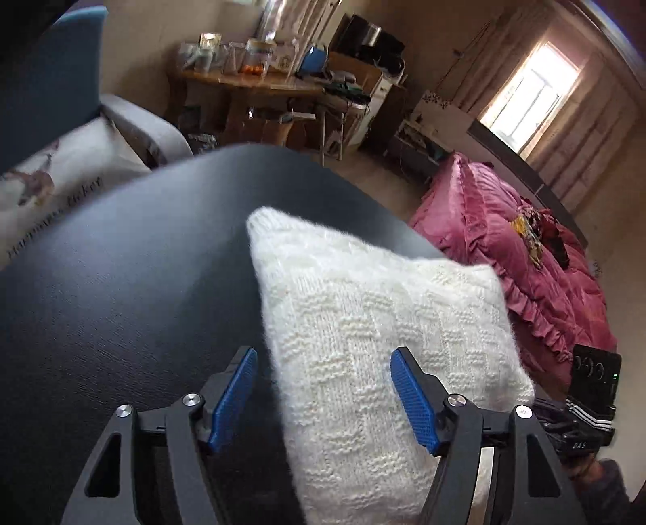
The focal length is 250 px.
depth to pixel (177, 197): 248 millimetres
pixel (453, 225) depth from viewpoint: 694 millimetres
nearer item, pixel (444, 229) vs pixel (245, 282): pixel (245, 282)
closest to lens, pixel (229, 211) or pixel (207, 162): pixel (229, 211)
